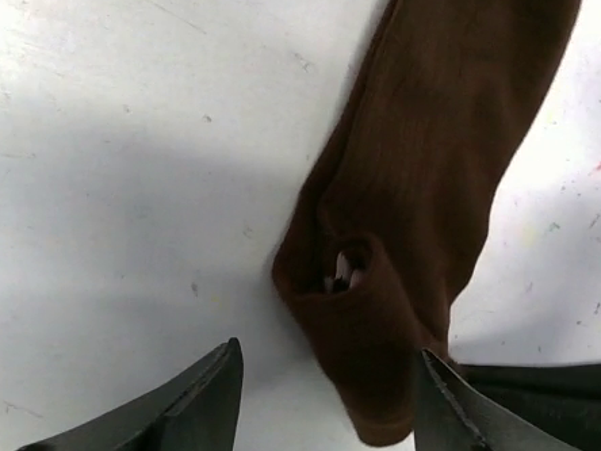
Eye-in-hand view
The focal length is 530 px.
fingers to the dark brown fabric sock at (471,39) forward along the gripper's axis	10.8 cm.
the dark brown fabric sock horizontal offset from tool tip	4.9 cm to the right.
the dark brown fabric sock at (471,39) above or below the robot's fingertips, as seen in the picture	Above.
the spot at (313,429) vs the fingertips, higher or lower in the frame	Lower.
